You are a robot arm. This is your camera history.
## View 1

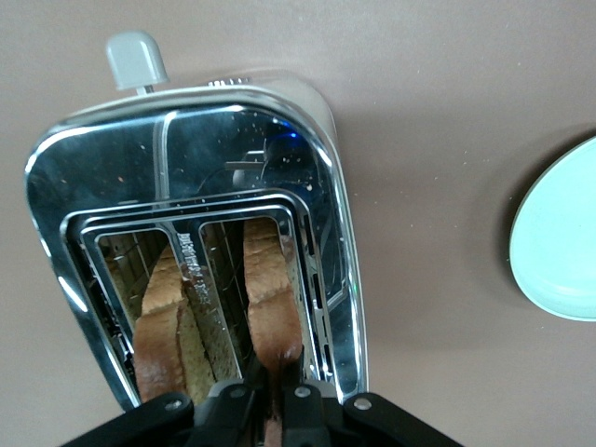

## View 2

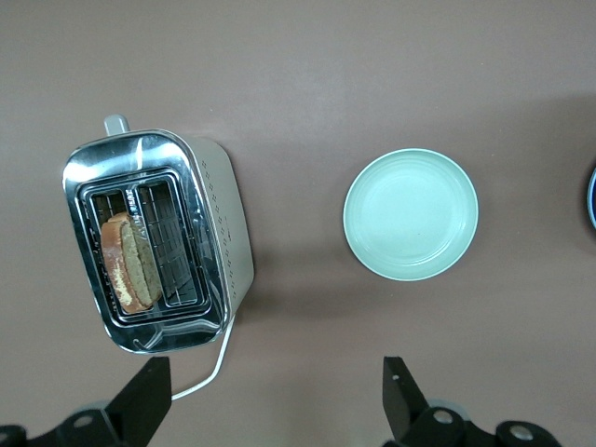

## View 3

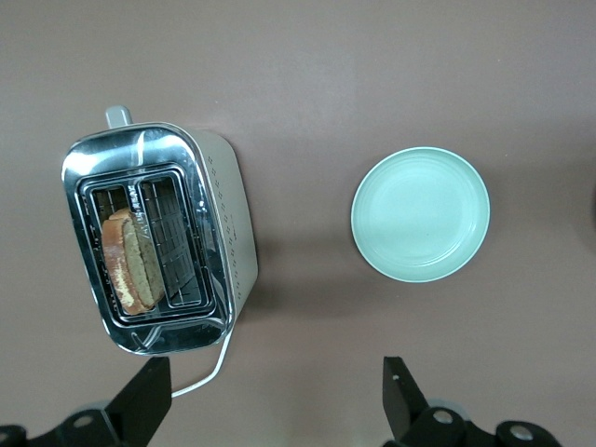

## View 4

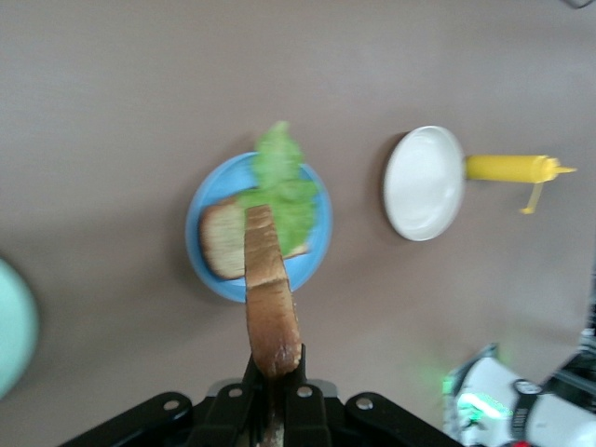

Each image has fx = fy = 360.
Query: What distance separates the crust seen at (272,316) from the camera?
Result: I'd estimate 13.5 centimetres.
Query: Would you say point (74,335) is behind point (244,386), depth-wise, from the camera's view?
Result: yes
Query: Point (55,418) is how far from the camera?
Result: Maybe 39.5 centimetres.
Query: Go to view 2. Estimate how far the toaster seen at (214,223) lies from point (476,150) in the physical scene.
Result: About 39.8 centimetres, straight-line.
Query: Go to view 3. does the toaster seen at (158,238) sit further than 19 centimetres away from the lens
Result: yes
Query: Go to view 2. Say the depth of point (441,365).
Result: Estimated at 59.7 centimetres.
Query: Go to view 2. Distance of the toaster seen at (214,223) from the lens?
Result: 39.5 centimetres, roughly.
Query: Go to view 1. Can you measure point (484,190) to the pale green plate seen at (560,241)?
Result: approx 9.4 centimetres
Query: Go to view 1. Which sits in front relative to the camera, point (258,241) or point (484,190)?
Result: Closer: point (258,241)
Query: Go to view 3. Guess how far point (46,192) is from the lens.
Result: I'd say 55.3 centimetres.
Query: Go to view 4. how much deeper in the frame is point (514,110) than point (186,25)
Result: Around 38.6 centimetres deeper.
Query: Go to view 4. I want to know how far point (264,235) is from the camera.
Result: It's about 17.4 centimetres away.
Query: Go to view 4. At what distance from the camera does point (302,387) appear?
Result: Roughly 12.0 centimetres.
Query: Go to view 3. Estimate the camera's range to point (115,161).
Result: I'd estimate 35.7 centimetres.
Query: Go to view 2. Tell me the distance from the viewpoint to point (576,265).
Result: 55.9 centimetres, roughly.
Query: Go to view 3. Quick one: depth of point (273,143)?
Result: About 52.6 centimetres.
